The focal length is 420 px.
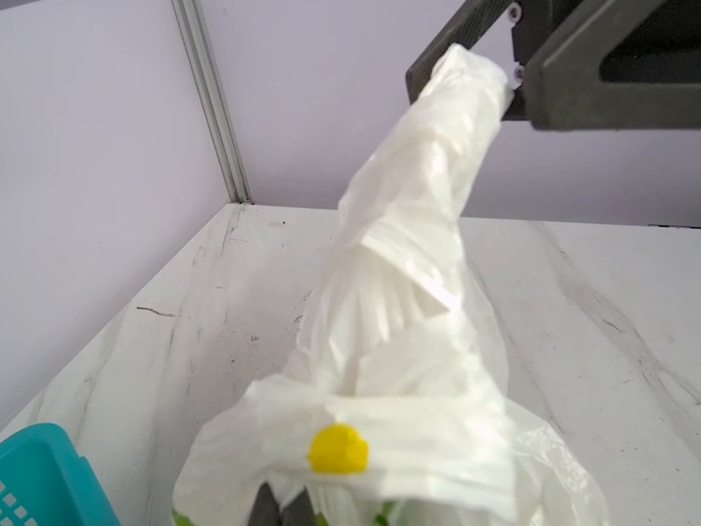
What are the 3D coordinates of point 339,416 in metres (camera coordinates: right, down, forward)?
(-0.003, 0.030, 0.090)

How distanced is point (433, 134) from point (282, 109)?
64.0 cm

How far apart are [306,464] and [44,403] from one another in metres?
0.504

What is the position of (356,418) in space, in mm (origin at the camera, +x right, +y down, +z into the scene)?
(1, 30, 89)

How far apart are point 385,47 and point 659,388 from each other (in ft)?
1.563

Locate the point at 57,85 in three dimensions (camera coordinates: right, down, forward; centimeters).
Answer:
(-35.3, -20.1, 46.6)

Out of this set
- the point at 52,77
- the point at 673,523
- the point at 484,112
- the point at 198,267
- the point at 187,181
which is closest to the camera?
the point at 484,112

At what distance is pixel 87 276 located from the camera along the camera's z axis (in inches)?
20.75

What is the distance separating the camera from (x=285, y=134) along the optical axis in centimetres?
72.5

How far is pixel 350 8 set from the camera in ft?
1.935

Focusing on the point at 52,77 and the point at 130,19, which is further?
the point at 130,19

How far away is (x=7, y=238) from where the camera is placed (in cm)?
42.8

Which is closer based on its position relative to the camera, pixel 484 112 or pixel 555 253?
pixel 484 112

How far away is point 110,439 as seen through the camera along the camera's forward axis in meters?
0.399

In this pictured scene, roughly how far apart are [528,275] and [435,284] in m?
0.464

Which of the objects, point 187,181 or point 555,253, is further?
point 187,181

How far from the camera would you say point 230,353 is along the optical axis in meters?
0.477

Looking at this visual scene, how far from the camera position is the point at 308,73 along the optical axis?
65.5cm

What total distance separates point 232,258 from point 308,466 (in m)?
0.567

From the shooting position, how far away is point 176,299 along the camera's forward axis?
566 mm

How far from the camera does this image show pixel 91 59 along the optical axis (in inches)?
19.92

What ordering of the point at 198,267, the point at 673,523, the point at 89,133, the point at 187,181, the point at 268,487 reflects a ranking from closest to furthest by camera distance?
1. the point at 268,487
2. the point at 673,523
3. the point at 89,133
4. the point at 198,267
5. the point at 187,181

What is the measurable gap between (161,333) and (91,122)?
27.4 centimetres
